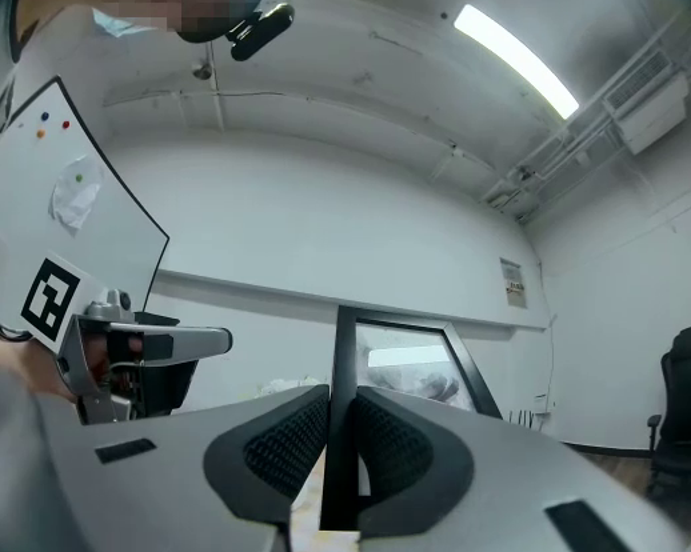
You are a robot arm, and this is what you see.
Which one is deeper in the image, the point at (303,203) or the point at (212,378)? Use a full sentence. Of the point at (212,378) and the point at (303,203), the more distant from the viewpoint is the point at (303,203).
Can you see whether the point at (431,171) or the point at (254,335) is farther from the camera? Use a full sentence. Seen from the camera, of the point at (431,171) and the point at (254,335) the further one is the point at (431,171).
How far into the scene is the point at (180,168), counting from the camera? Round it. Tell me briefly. The depth of the point at (180,168) is 1.4 m.
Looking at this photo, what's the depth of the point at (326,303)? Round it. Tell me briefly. The point at (326,303) is at a depth of 1.5 m.
